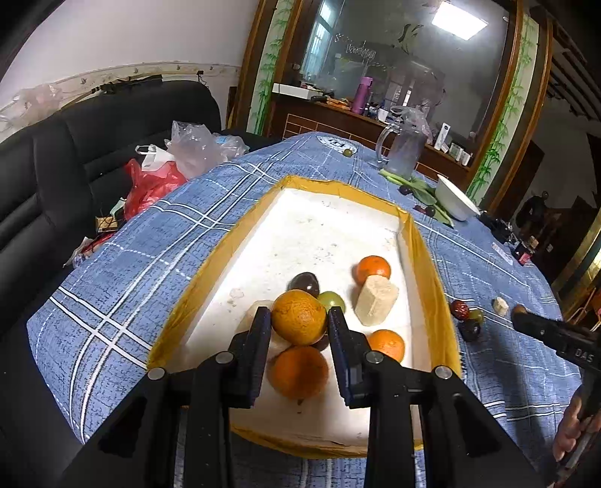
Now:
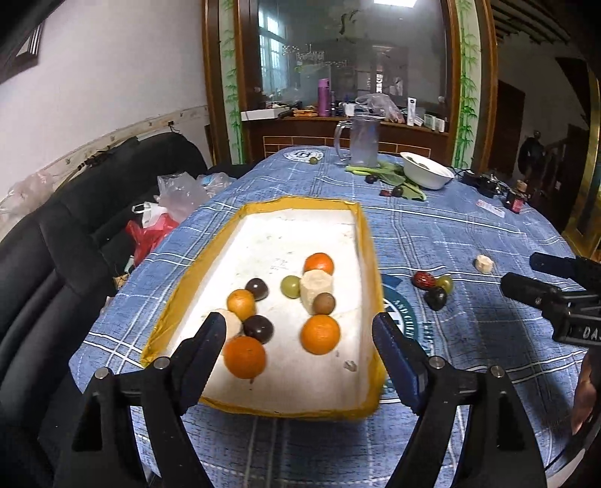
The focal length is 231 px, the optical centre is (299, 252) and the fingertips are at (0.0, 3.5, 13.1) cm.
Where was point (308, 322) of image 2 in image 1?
[374, 336]
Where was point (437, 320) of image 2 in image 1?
[467, 351]
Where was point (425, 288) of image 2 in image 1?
[460, 318]
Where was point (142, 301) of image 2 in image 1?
[143, 263]
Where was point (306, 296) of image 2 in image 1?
[369, 304]
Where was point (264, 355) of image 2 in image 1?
[325, 370]
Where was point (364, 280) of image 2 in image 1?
[415, 296]
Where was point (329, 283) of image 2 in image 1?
[395, 295]
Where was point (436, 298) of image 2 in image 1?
[470, 331]
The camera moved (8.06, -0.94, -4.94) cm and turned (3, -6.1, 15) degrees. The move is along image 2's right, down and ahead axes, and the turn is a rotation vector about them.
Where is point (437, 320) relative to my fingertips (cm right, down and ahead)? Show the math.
Match in image 1: (467, 351)
Lens distortion: too large to triangulate
Estimated depth ~ 21.3 cm
Right of the camera ~ 15.2 cm
Down from the camera ~ 7.4 cm
Offset = (right, down, depth) - fingertips = (15.2, 7.4, 21.3) - (0.0, 3.5, 13.1) = (15.2, 3.9, 8.2) cm
Is that point where the fingertips would close? no
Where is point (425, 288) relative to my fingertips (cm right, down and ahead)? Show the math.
Match in image 1: (460, 318)
Lens distortion: too large to triangulate
Estimated depth ~ 24.5 cm
Right of the camera ~ 15.0 cm
Down from the camera ~ 4.3 cm
Offset = (right, down, depth) - fingertips = (15.0, 4.3, 24.5) - (0.0, 3.5, 13.1) = (15.0, 0.8, 11.4) cm
Is that point where the fingertips would close? no
